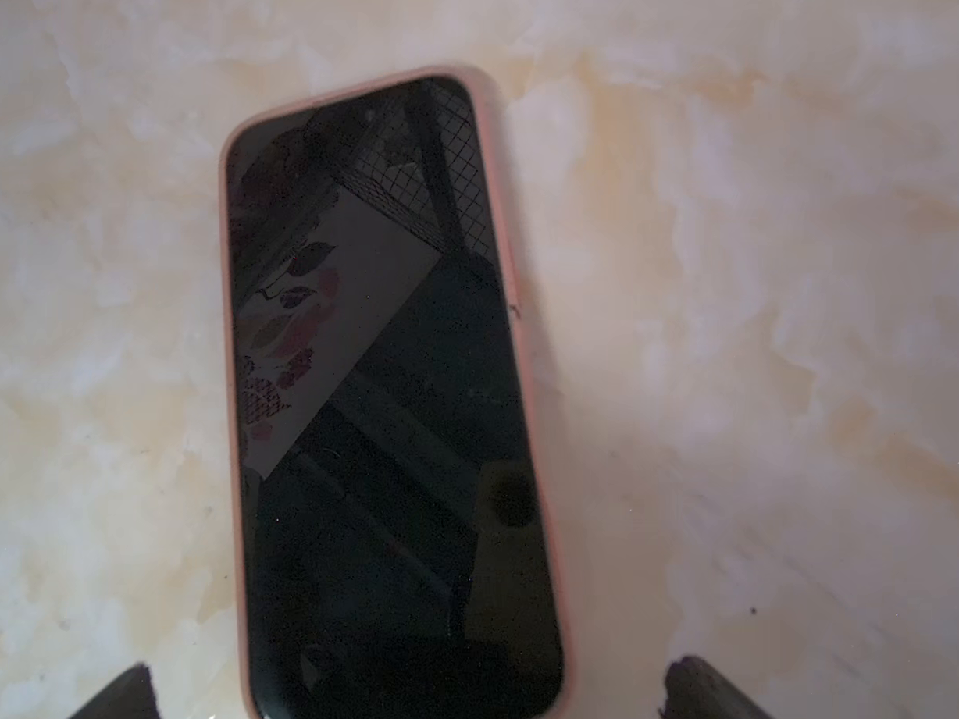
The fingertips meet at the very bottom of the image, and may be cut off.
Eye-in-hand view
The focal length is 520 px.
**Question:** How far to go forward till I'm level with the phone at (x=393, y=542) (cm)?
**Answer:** 3.1

